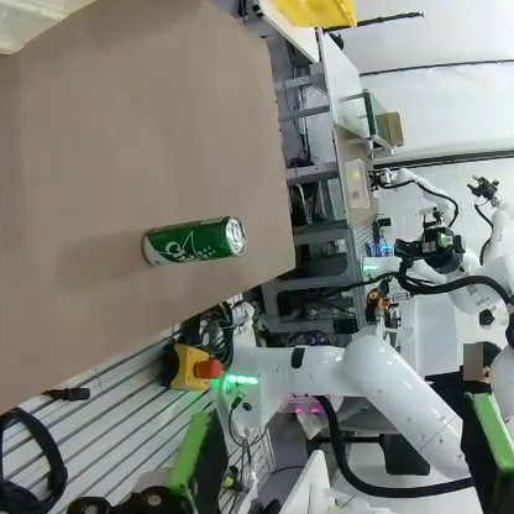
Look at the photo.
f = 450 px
Question: the green can at pixel (220, 236) how wide
No need to be exact.
Answer: A gripper closing on the green can at pixel (220, 236) needs an opening of about 5 centimeters.

Question: Need to know the nearer one: the basket at pixel (321, 8) or the green can at pixel (220, 236).
Answer: Looking at the basket at pixel (321, 8) and the green can at pixel (220, 236), the camera sits closer to the green can.

